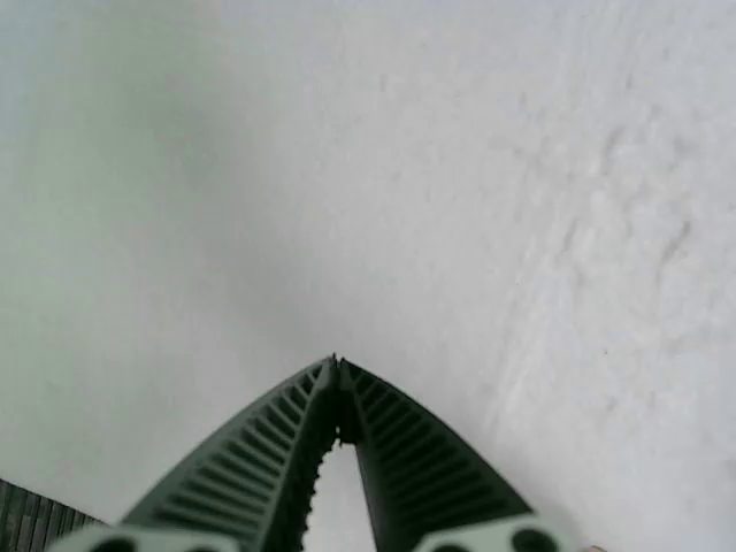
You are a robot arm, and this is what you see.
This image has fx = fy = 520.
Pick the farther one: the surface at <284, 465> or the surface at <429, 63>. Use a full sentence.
Between the surface at <284, 465> and the surface at <429, 63>, the object deeper in the scene is the surface at <429, 63>.
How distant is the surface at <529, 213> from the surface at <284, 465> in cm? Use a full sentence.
distance from the surface at <284, 465> to the surface at <529, 213> is roughly 19.8 cm
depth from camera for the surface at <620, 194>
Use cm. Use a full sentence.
From the viewpoint of this photo, the surface at <620, 194> is 24.6 cm away.
